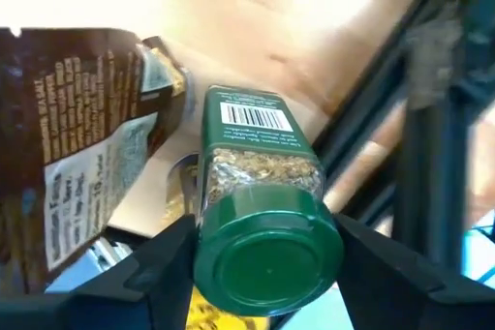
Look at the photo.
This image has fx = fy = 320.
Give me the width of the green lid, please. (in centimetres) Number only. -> 4.2
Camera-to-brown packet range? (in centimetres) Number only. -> 9.0
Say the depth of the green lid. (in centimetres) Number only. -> 9.1
